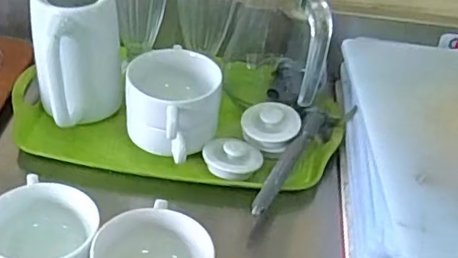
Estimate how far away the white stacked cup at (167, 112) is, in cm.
60.4
